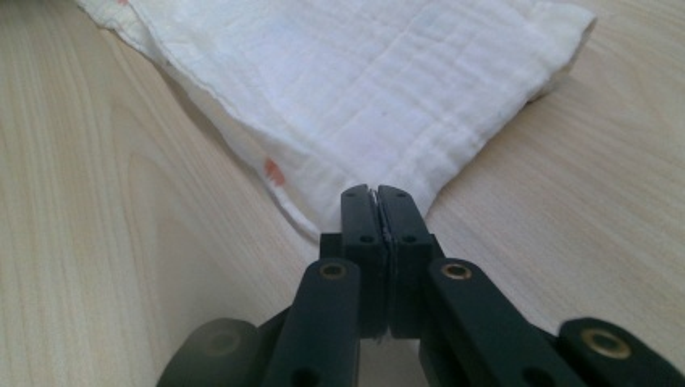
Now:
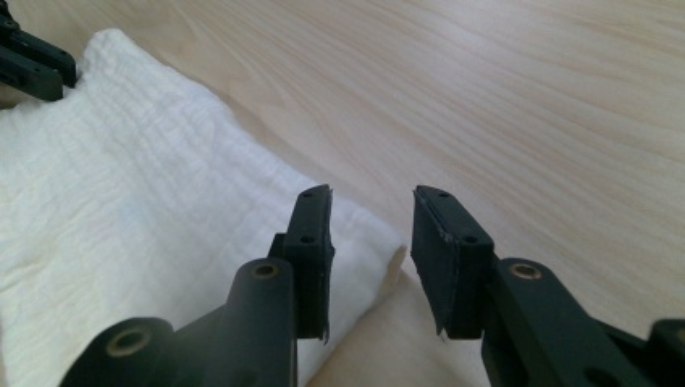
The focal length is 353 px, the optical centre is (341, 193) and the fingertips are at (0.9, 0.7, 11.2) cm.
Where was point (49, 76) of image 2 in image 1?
out of view
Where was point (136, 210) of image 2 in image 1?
[289, 24]
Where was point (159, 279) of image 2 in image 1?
[320, 79]
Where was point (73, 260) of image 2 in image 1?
[235, 54]
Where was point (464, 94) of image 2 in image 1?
out of view
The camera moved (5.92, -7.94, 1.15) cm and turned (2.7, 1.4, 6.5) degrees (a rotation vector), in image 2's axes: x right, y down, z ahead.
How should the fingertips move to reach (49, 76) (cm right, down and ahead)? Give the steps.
Same point in image 1: out of view, so can't triangulate
Depth ≈ 22.2 cm
Right of the camera ≈ -18.6 cm
Down from the camera ≈ -7.4 cm
Offset = (right, down, depth) - fingertips = (-18.6, -7.4, 22.2) - (0.9, 0.7, 11.2) = (-19.5, -8.1, 11.0) cm
Between the fingers? no
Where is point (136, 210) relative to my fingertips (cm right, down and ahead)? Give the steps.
Same point in image 1: (289, 24)
Lens distortion: small
With the camera's turn undone = (289, 24) rotated by (-2.7, -1.4, -6.5) degrees = (264, 51)
Shift in y = 51 - 210 = -159 px
Pixels from centre = 51 - 193 = -142 px
Depth = (focal length * move down - pixels from centre * move ahead) / shift = (353 * (-7.94) - (-142) * 1.15) / (-159) = (-2802.82 - (-163.3)) / (-159) = -2639.52 / (-159) = 16.6 cm
Right of the camera ≈ -9.8 cm
Down from the camera ≈ 0.8 cm
Offset = (right, down, depth) - fingertips = (-9.8, 0.8, 16.6) - (0.9, 0.7, 11.2) = (-10.7, 0.1, 5.4) cm
Between the fingers? no
